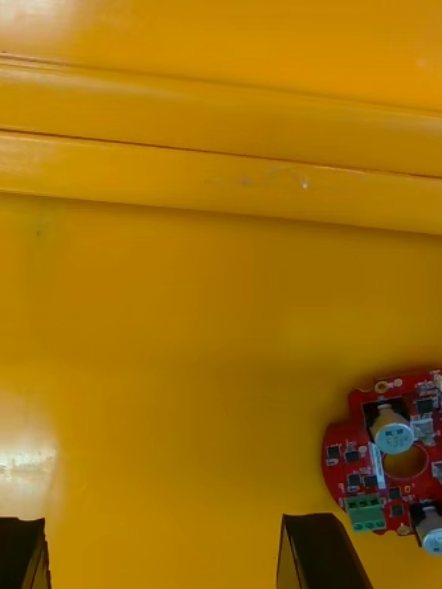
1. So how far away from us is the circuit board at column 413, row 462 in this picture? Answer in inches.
About 9.8 in.
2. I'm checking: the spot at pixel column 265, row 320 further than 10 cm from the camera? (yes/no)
Yes.
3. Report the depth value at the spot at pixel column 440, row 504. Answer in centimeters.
About 25.6 cm.
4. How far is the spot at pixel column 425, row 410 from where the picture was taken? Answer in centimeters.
About 23.7 cm.
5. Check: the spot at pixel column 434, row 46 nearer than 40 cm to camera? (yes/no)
Yes.
